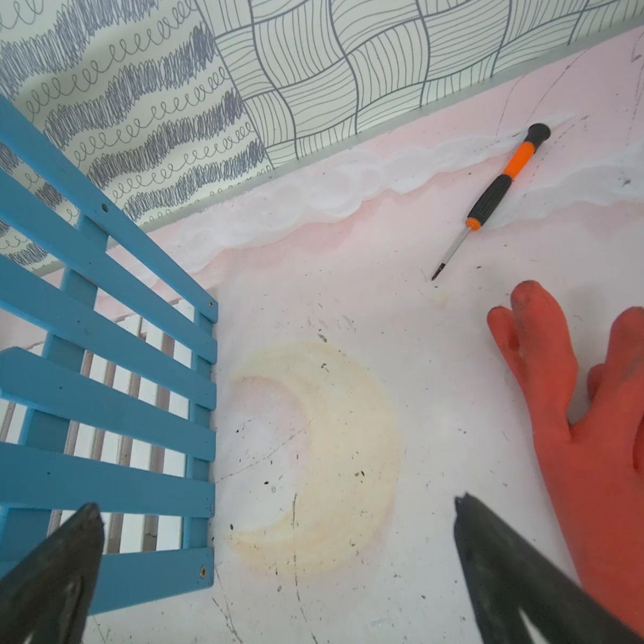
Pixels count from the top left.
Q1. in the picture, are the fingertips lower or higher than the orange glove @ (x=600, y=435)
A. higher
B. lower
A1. B

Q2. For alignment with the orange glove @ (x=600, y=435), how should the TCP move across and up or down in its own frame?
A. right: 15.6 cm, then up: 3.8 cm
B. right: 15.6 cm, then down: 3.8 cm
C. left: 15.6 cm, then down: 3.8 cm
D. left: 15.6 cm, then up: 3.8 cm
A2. B

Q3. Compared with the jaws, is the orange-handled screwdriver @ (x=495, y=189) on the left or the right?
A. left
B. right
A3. B

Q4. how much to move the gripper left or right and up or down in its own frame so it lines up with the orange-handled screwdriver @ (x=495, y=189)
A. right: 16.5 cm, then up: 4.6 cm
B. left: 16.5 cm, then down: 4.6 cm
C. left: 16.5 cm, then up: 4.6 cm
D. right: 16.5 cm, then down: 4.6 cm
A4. A

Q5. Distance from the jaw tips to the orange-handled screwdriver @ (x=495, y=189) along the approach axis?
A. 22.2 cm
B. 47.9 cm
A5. A

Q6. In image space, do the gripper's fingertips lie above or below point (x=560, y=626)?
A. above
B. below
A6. A

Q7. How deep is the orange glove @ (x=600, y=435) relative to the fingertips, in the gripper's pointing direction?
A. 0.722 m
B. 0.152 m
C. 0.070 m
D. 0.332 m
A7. C

